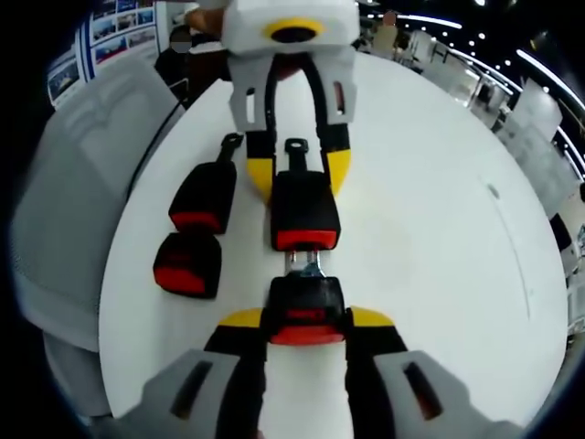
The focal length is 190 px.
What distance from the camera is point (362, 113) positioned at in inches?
11.96

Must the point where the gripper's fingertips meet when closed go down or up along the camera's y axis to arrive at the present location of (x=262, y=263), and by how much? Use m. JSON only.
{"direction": "up", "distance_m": 0.029}

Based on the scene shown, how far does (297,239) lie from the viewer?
0.452 ft

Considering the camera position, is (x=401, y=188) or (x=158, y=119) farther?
(x=158, y=119)

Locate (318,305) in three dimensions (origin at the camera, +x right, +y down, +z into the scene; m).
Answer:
(0.012, 0.049, 0.109)

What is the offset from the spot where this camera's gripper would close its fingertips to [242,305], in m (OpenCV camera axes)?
(-0.046, 0.000, 0.006)

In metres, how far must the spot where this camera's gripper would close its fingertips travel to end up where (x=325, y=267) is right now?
0.041

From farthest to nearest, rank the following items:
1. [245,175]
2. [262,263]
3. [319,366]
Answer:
1. [245,175]
2. [262,263]
3. [319,366]

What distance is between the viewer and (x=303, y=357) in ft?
0.374

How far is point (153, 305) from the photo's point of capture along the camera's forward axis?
0.121 meters

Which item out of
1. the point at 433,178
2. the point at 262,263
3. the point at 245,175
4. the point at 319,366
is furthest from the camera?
the point at 433,178

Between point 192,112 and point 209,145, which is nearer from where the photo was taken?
point 209,145

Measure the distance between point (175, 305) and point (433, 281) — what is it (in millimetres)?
232

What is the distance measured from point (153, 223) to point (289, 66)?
20.0 centimetres

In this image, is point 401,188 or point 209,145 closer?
point 401,188

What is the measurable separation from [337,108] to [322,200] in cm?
7.4

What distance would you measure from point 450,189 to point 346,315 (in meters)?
0.245

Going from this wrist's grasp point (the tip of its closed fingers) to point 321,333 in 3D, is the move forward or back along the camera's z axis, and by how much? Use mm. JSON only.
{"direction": "back", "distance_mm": 24}

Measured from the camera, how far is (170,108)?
267 mm

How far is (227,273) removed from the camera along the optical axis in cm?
14.4

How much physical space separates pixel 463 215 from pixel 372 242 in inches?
6.44

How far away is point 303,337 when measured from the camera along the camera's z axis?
0.101m

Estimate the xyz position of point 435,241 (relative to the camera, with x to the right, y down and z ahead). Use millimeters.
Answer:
(146, 20, 169)

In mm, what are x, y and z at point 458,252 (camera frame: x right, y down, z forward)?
(181, 34, 163)

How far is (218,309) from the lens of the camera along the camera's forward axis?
128 mm

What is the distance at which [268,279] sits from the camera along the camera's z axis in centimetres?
14.4

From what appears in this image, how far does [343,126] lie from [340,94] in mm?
26
